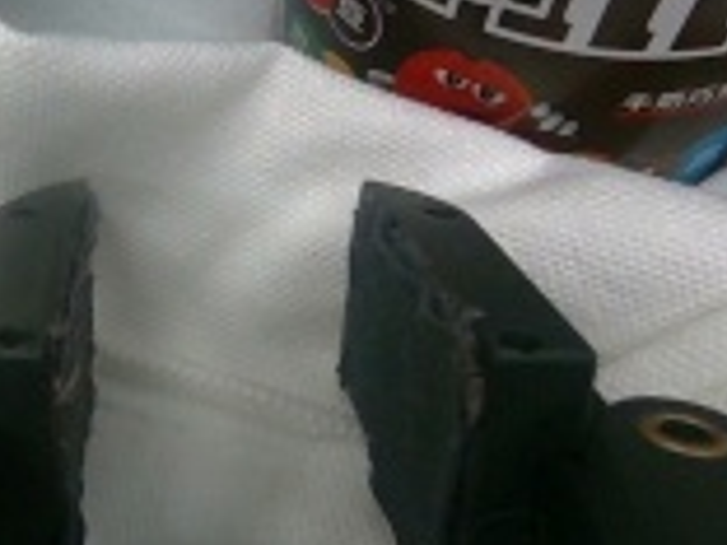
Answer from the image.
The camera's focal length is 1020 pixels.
### Which is more close to camera, point (314, 286) or point (445, 379)?
Point (445, 379).

### Estimate the depth separation of point (463, 62) relative to point (608, 528).
46 millimeters.

### Find the depth of point (253, 58).
92 millimeters.

### Find out if point (575, 528) is farther than 90 millimeters from the camera
Answer yes or no.
No.

### Where along the depth axis is point (156, 197), counting from the camera?
92 millimeters.

### Distance from point (463, 62) to point (314, 286)?
32 millimeters.

